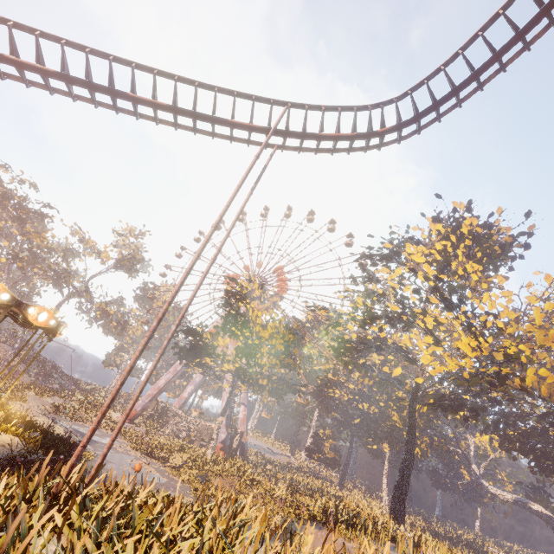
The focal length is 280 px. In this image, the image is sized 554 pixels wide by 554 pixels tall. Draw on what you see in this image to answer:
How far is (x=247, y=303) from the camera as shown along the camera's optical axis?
3309 centimetres

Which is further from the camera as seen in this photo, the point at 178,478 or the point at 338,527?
the point at 178,478

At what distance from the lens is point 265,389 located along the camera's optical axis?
28.0 meters

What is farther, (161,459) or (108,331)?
(108,331)

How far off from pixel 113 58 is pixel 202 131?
4.40 m

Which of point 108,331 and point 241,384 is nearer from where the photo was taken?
point 241,384

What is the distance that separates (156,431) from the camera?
3659cm

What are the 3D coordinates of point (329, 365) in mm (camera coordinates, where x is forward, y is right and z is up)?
(64500, 12195, -20660)

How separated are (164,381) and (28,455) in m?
33.2

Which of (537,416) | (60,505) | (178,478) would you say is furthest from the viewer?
(537,416)

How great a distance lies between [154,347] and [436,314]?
2861 inches

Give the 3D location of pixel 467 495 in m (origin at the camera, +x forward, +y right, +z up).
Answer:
(59.66, 41.11, -47.07)

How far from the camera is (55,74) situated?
38.0 feet

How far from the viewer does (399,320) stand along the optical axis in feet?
79.7

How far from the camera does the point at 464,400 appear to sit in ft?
103

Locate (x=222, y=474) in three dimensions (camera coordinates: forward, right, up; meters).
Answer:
(22.06, -4.31, -15.75)

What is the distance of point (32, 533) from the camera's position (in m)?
3.36

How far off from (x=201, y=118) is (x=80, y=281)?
52844mm

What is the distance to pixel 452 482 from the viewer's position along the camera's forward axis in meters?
58.5

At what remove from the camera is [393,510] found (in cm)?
2295

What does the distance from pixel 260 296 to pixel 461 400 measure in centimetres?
2495

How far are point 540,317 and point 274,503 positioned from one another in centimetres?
2479

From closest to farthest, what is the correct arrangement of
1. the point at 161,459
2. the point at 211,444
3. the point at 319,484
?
the point at 161,459, the point at 211,444, the point at 319,484
